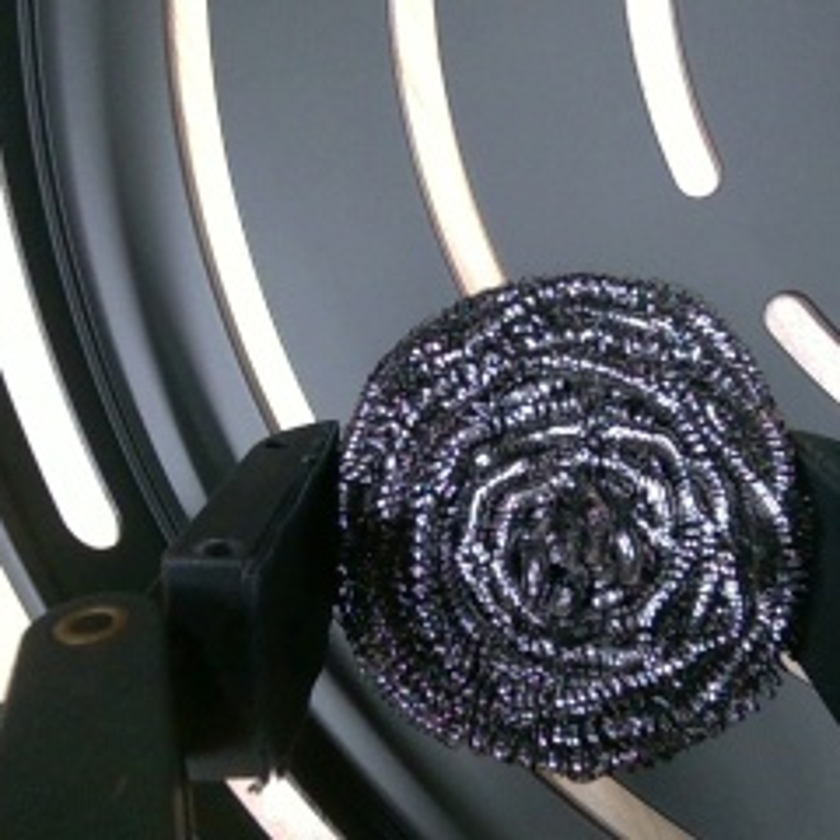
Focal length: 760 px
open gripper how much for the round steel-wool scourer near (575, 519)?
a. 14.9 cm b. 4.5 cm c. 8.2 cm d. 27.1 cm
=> b
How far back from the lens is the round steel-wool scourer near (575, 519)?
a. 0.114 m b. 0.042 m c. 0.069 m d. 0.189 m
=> c
